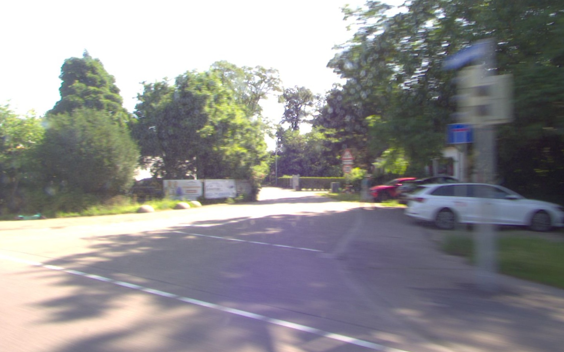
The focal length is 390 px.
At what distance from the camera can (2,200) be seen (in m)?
19.6

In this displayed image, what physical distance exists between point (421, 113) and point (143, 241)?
1053 centimetres

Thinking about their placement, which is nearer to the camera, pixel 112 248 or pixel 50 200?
pixel 112 248

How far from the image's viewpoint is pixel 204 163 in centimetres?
2759

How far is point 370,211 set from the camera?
17.6m

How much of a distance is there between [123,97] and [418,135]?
2262 cm

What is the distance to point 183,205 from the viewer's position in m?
21.1

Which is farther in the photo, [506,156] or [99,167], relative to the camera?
[99,167]

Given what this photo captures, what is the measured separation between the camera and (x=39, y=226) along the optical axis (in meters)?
13.9

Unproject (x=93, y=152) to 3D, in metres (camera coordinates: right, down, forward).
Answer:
(-9.11, -1.10, 18.88)

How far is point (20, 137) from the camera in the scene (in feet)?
69.4

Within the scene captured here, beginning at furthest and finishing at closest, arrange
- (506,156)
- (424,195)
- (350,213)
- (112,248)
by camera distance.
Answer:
(350,213)
(506,156)
(424,195)
(112,248)

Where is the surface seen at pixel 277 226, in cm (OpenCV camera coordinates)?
(-15, 154, 1229)

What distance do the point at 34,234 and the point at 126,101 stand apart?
18795mm

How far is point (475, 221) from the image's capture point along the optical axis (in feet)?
39.1

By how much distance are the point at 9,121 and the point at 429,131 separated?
19.0m

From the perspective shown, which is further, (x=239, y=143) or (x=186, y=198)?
(x=239, y=143)

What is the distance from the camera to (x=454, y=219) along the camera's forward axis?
12084mm

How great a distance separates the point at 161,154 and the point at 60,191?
8.66 m

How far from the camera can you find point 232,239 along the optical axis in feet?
32.8

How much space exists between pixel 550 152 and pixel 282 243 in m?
13.7

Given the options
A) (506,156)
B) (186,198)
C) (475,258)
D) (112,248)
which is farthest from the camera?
(186,198)

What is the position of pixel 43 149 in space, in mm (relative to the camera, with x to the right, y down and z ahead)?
(-11835, -1251, 19420)
